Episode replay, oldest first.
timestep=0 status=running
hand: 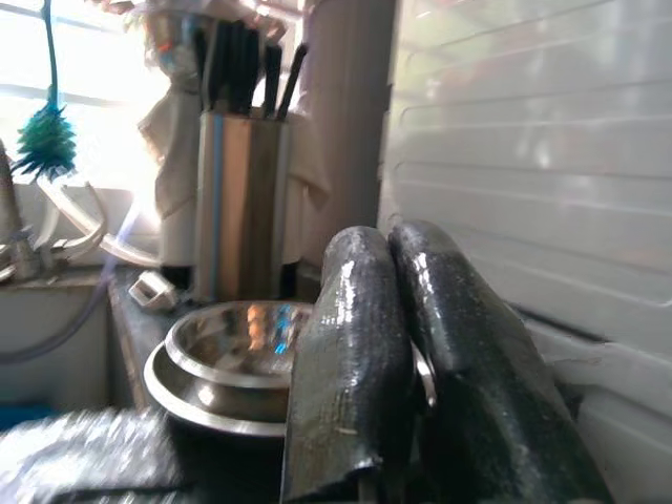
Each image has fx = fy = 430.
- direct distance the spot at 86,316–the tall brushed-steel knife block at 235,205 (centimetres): 30
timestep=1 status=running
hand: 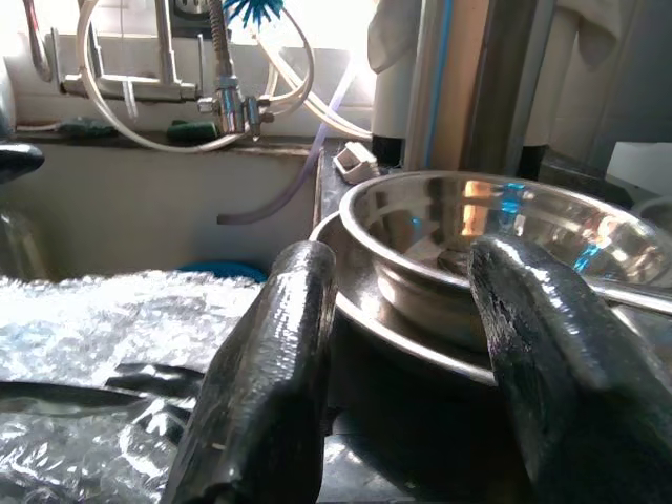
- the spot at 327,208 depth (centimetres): 35
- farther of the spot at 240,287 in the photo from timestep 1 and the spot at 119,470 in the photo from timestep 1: spot at 240,287 in the photo from timestep 1
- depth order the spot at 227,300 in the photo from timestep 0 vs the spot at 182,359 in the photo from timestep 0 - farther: spot at 227,300 in the photo from timestep 0
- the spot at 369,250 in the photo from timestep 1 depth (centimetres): 17
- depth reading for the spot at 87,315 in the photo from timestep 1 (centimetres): 16
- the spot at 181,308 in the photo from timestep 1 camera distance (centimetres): 17
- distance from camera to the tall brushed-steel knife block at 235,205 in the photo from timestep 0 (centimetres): 49
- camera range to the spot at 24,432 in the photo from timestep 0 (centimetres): 23
